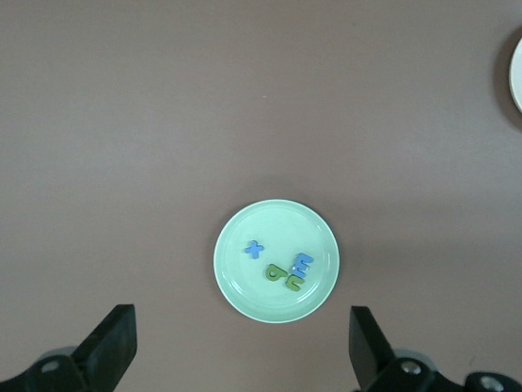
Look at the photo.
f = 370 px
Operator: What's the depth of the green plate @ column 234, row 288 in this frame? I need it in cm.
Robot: 59.7 cm
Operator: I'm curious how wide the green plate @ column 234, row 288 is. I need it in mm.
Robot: 200 mm
